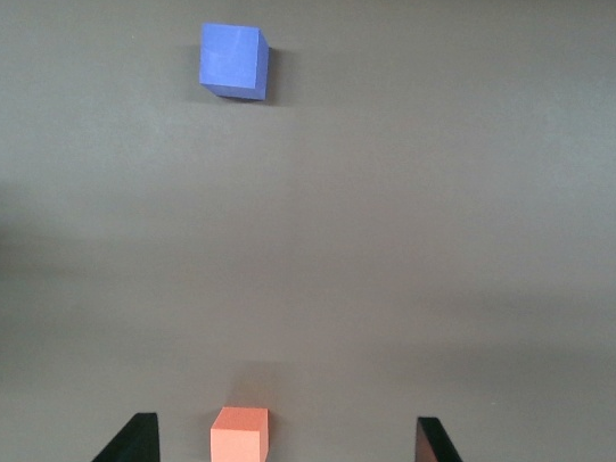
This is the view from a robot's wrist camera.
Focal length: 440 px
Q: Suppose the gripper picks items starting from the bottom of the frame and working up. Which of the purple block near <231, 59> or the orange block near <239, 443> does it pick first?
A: the orange block
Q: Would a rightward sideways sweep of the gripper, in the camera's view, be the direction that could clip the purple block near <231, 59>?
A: no
